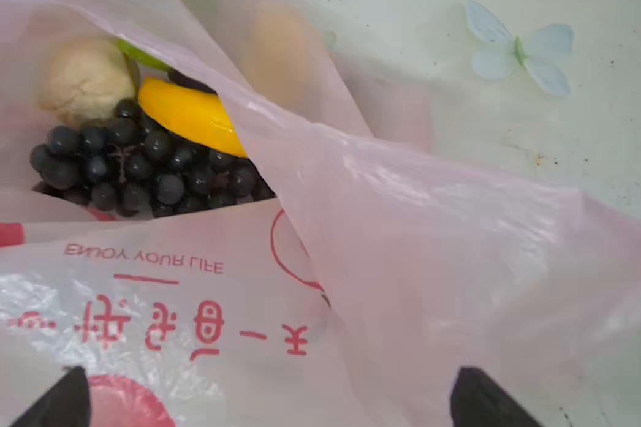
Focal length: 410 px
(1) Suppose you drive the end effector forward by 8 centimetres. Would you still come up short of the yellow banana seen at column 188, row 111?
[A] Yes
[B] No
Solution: [A] Yes
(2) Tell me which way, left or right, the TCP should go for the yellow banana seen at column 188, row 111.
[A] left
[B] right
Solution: [A] left
